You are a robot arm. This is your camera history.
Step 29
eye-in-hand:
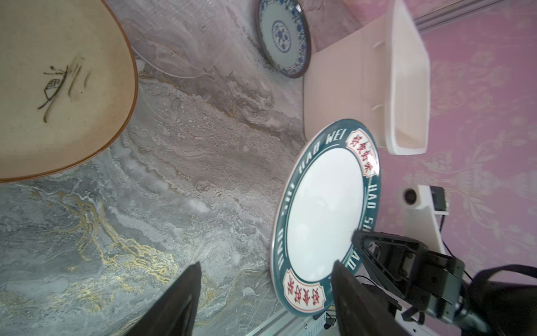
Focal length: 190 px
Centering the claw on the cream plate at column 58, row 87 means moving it 18.9cm to the left and 6.9cm up.
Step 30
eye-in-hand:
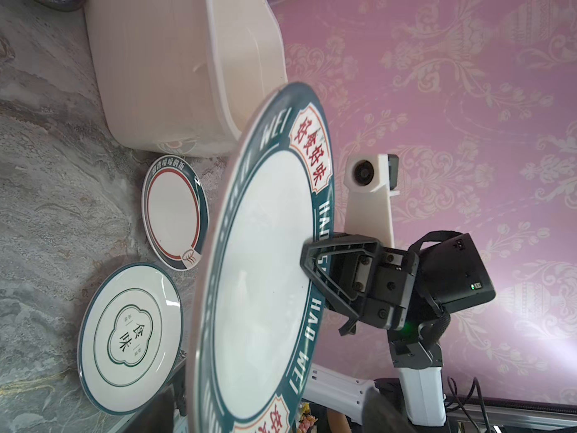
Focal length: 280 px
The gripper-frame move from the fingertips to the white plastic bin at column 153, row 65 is 12.5cm to the left, 11.6cm up and 30.7cm forward.
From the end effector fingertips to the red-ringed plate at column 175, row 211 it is 43.9cm.
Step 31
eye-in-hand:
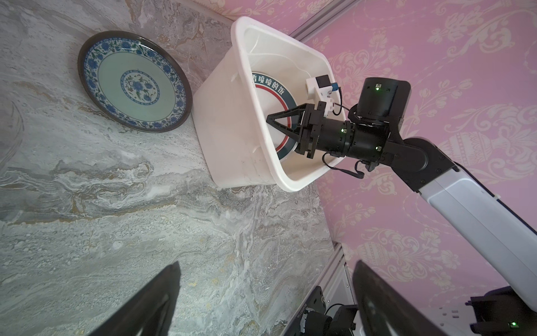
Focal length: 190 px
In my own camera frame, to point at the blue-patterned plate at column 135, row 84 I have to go up.
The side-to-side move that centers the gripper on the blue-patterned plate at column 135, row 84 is 20.5cm to the left.
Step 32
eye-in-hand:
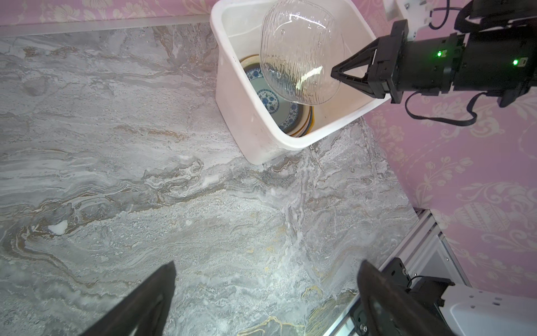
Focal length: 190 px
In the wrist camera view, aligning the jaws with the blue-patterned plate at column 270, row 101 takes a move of 1.3cm to the right and 1.9cm up.
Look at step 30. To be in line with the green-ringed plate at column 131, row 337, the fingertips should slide 18.2cm to the left.
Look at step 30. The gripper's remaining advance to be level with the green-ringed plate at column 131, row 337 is 22.9cm.
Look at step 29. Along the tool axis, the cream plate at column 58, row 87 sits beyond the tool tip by 12.5cm.
